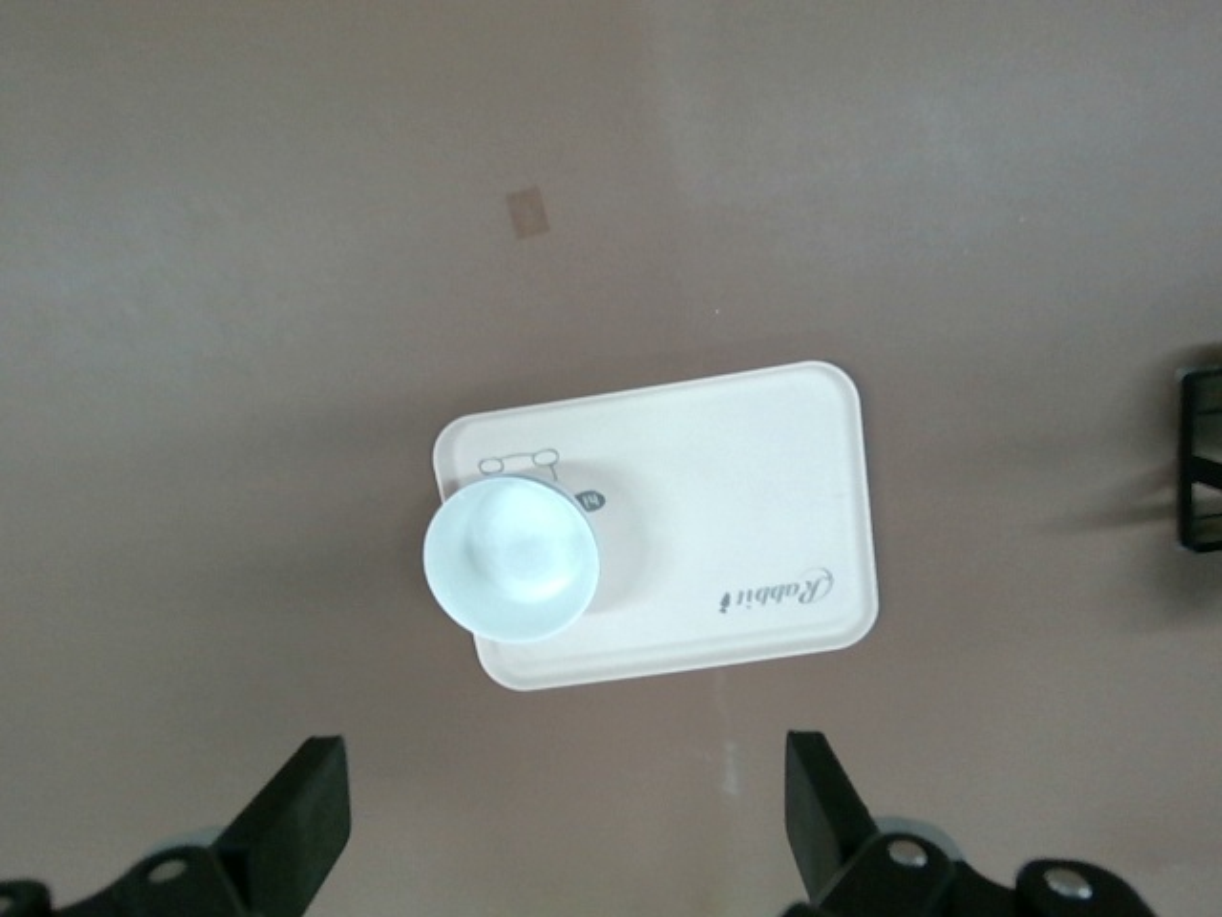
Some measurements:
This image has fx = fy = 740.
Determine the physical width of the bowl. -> 0.120 meters
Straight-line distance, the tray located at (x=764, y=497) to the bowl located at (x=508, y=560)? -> 0.194 meters
